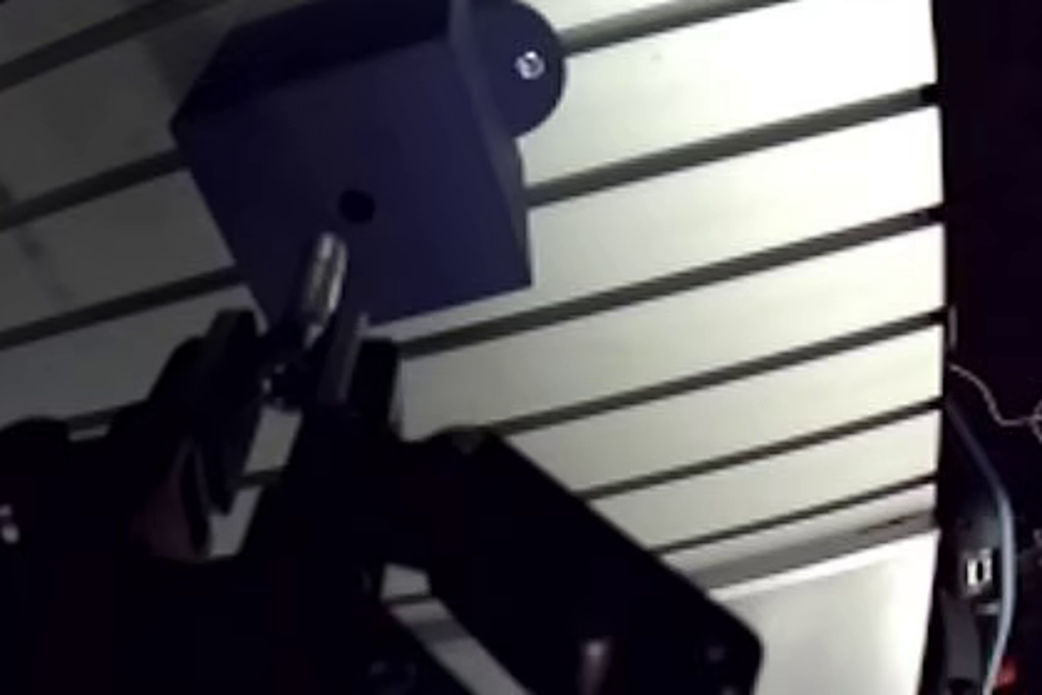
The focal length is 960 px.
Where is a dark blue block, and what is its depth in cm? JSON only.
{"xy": [341, 130], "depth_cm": 23.0}
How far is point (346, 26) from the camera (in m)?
0.248
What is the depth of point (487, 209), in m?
0.242
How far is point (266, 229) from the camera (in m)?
0.245
